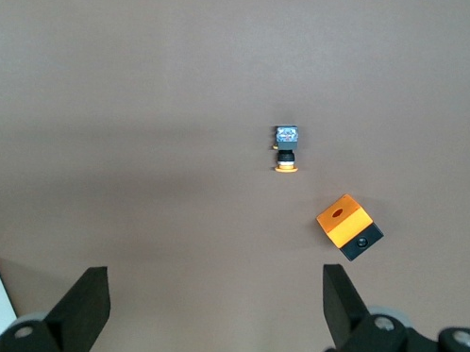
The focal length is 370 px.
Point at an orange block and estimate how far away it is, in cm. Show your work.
Position in the image: (344, 220)
Edges: (326, 234), (361, 206)
Apparent size = sqrt((361 - 326)^2 + (234 - 206)^2) = 45 px
True size: about 7.1 cm
Distance = focal length * true size / apparent size = 370 * 7.1 / 45 = 58.4 cm
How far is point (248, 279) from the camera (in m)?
0.673
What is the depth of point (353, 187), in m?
0.650
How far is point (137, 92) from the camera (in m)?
0.611
